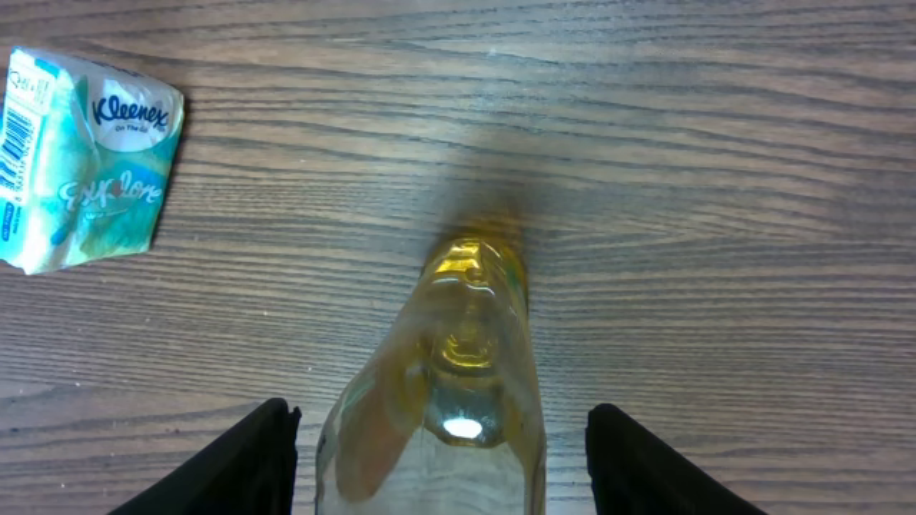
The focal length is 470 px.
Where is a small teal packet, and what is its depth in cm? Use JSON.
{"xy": [93, 116], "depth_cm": 15.5}
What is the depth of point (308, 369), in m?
0.218
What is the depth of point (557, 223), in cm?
19.1
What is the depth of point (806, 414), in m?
0.198
